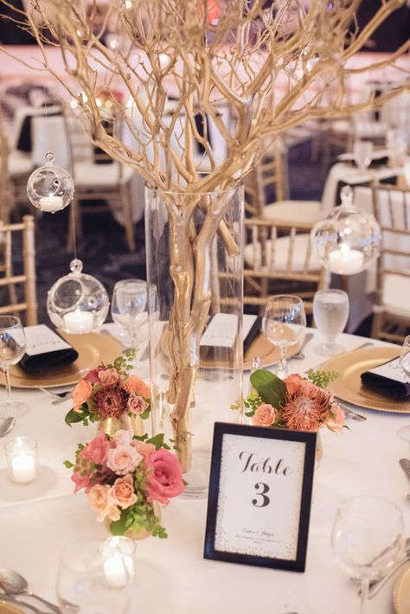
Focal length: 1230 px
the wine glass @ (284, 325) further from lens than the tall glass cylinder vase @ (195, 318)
yes
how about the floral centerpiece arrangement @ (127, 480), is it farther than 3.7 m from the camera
no
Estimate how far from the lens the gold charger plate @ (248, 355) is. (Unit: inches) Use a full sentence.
The distance between the lens and the gold charger plate @ (248, 355) is 104.7 in.
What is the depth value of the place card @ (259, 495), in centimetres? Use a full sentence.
The distance from the camera to the place card @ (259, 495) is 196.6 cm.
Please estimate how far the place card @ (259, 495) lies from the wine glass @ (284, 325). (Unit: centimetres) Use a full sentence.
The place card @ (259, 495) and the wine glass @ (284, 325) are 59.2 cm apart.
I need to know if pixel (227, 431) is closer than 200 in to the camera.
yes
